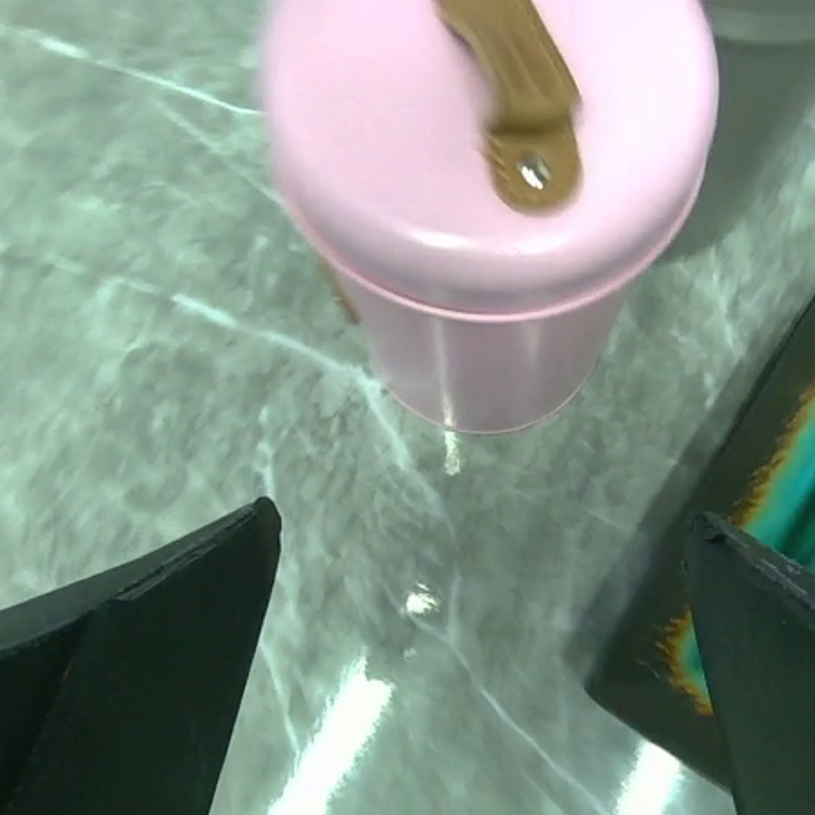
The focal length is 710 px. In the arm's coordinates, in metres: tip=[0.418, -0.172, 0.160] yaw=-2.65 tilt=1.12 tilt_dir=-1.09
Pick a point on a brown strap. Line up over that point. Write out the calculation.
Brown strap: at (532, 146)
Going straight down, the gripper lands at: (489, 569)
Error right in the picture ≈ 0.010 m
Error up in the picture ≈ 0.078 m
Picture right, in the arm's axes = (cos(yaw), sin(yaw)) = (cos(-2.65), sin(-2.65)) = (-0.882, -0.472)
Picture up, in the arm's axes = (-sin(yaw), cos(yaw)) = (0.472, -0.882)
Move = error right × picture right + error up × picture up = 0.010 × (-0.882, -0.472) + 0.078 × (0.472, -0.882) = (0.028, -0.074) m
New position = tip + move = (0.418, -0.172) + (0.028, -0.074) = (0.446, -0.246) m
Distance to move = √(0.028² + (-0.074)²) = 0.079 m
Lined up already (within 0.02 m)? 0.079 ≥ 0.02, so no
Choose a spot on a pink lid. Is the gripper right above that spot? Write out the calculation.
Pink lid: at (378, 104)
Going straight down, the gripper lands at: (489, 569)
Error right in the picture ≈ -0.023 m
Error up in the picture ≈ 0.088 m
Picture right, in the arm's axes = (cos(yaw), sin(yaw)) = (cos(-2.65), sin(-2.65)) = (-0.882, -0.472)
Picture up, in the arm's axes = (-sin(yaw), cos(yaw)) = (0.472, -0.882)
Move = error right × picture right + error up × picture up = -0.023 × (-0.882, -0.472) + 0.088 × (0.472, -0.882) = (0.062, -0.067) m
New position = tip + move = (0.418, -0.172) + (0.062, -0.067) = (0.480, -0.239) m
Distance to move = √(0.062² + (-0.067)²) = 0.091 m
Lined up (within 0.02 m)? 0.091 ≥ 0.02, so no
